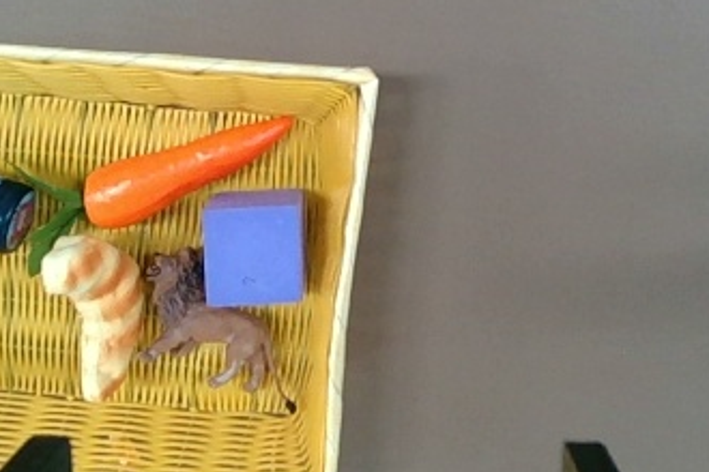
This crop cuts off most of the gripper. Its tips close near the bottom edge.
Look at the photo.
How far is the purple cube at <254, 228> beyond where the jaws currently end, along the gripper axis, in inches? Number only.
13.6
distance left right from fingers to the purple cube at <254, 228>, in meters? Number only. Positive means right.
-0.063
